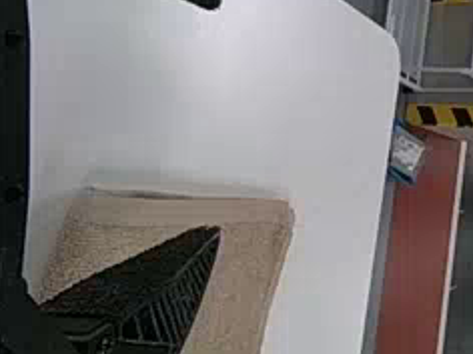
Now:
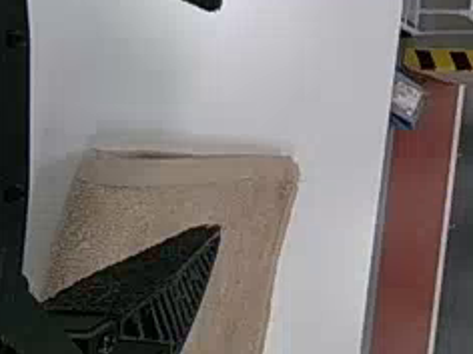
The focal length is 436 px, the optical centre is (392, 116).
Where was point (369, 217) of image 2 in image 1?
[361, 283]
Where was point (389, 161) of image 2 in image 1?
[389, 217]
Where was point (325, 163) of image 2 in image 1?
[316, 227]
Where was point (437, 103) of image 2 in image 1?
[439, 158]
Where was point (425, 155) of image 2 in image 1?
[427, 211]
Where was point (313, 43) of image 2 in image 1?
[308, 107]
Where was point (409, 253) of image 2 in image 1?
[409, 315]
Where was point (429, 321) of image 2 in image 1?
out of view
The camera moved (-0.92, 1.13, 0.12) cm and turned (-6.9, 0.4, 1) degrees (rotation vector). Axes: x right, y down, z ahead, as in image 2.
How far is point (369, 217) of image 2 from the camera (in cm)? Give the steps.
Same point in image 1: (361, 283)
Lens distortion: small
Corrected for the turn = (361, 283) rotated by (6.9, -0.4, -1) degrees = (362, 226)
Shift in y = 226 - 217 = 9 px, too small to triangulate
Depth ≈ 49.1 cm
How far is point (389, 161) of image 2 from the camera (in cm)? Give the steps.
Same point in image 1: (389, 217)
Lens distortion: small
Corrected for the turn = (389, 217) rotated by (6.9, -0.4, -1) degrees = (387, 163)
Shift in x = 387 - 389 = -2 px, too small to triangulate
Depth ≈ 222.5 cm
